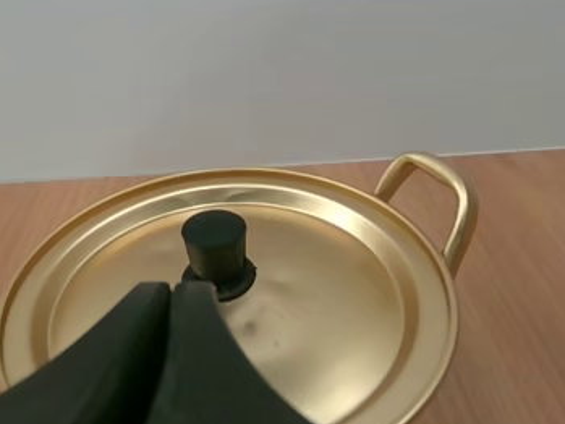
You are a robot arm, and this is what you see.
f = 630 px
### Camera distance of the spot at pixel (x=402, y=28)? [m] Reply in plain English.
The z-distance from the camera to the spot at pixel (x=402, y=28) is 0.40 metres.

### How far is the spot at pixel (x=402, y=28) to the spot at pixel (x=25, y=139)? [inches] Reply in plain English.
Straight-line distance, the spot at pixel (x=402, y=28) to the spot at pixel (x=25, y=139): 10 inches.

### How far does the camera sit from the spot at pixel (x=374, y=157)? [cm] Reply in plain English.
The spot at pixel (x=374, y=157) lies at roughly 45 centimetres from the camera.

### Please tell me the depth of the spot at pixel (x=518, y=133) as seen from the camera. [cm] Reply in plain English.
The camera sees the spot at pixel (x=518, y=133) at a depth of 45 centimetres.

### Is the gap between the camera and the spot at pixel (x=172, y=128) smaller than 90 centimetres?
yes

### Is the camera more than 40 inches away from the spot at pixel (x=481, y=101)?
no

